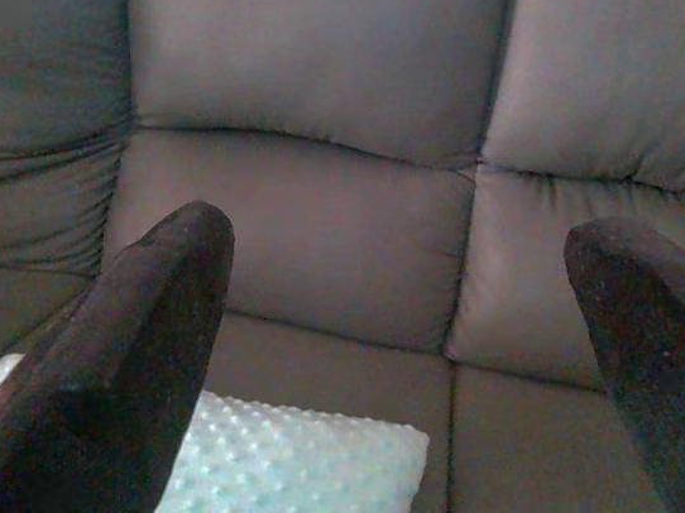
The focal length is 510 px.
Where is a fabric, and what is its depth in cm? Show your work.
Position in the image: (343, 25)
Edges: (132, 9), (498, 38)
Size in pixels = √((498 − 132)² + (38 − 9)²) = 367 px
True size ≈ 49.4 cm
Distance from the camera = focal length × true size ÷ size in pixels = 510 × 49.4 ÷ 367 = 68.6 cm
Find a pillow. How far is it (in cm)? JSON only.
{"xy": [249, 456], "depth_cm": 39.5}
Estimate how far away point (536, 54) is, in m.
0.616
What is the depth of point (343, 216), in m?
0.684
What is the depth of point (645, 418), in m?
0.075
